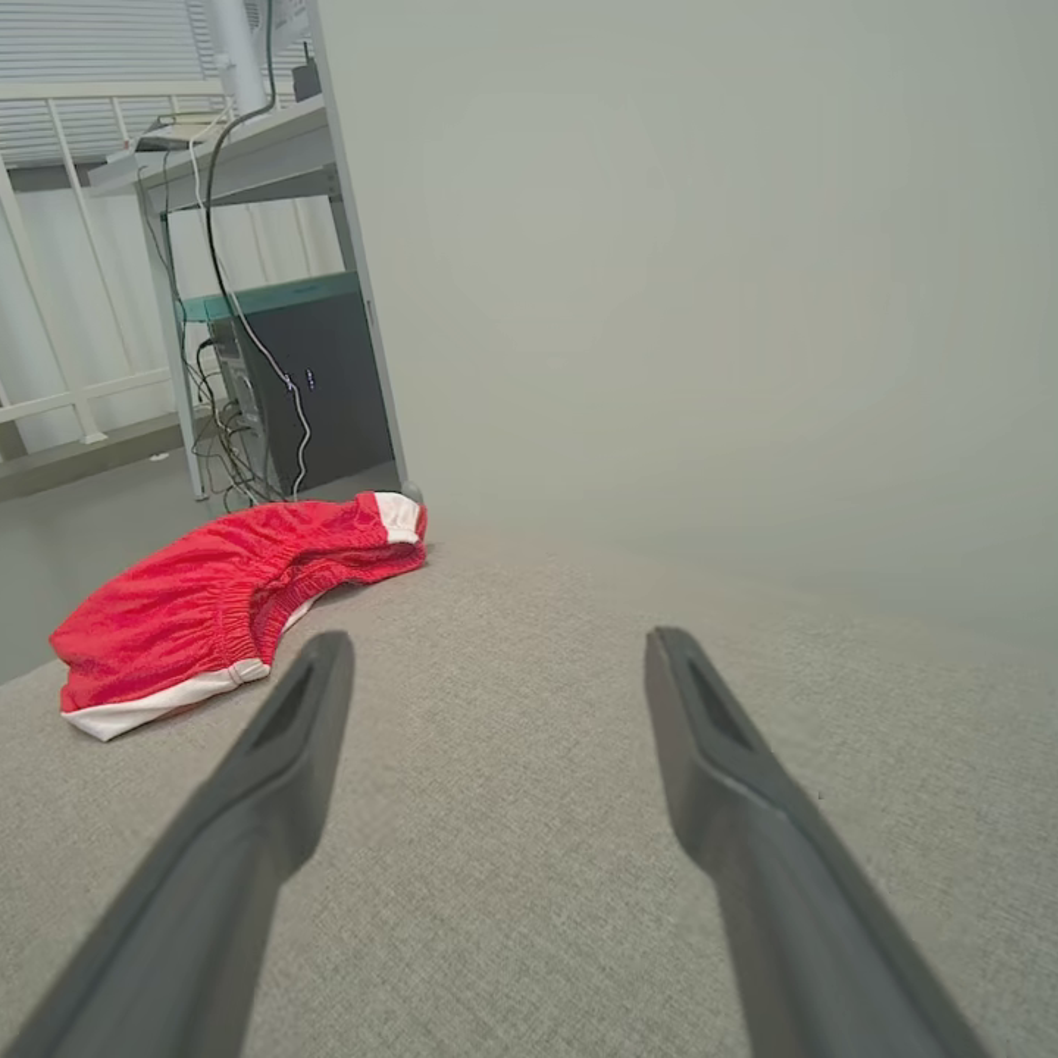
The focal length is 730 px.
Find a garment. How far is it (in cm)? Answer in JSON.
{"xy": [166, 641], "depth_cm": 39.1}
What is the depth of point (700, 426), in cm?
72.4
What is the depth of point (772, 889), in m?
0.068
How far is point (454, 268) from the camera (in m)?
0.871
